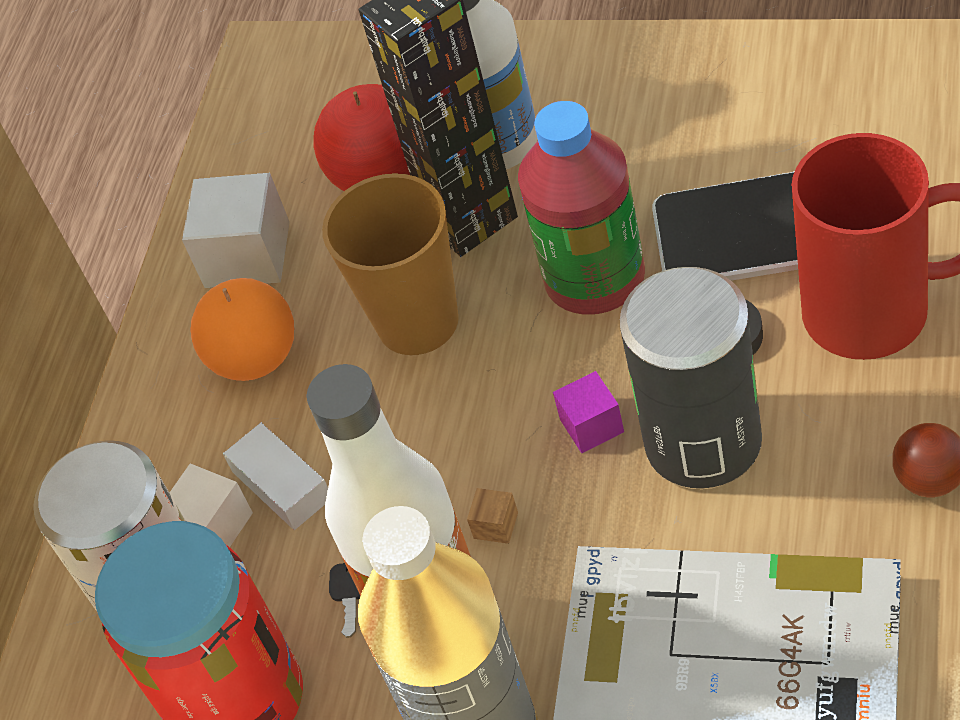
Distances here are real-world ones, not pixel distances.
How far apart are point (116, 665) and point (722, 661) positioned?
1.106 ft

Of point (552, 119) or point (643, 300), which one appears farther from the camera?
point (552, 119)

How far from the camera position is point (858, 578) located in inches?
39.00

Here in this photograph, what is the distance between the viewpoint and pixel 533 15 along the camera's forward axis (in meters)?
2.281

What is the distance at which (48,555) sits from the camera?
43.90 inches

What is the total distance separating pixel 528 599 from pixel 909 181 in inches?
12.19

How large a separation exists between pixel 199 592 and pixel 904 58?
1.939 ft

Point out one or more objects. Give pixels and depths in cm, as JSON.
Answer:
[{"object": "cup", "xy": [390, 235], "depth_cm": 114.5}]

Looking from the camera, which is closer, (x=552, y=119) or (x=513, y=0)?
(x=552, y=119)

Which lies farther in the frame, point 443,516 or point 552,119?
point 552,119

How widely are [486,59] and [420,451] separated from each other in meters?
0.242

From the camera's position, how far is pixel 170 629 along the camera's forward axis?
0.915 metres

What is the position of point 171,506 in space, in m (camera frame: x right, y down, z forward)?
(-0.162, 0.077, 1.004)

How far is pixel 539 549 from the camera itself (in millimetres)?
1057

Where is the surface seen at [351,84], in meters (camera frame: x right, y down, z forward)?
(-0.088, -0.188, 1.303)

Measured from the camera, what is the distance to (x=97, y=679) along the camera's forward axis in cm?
105.9

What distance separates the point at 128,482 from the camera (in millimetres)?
982

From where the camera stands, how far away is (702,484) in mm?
1052
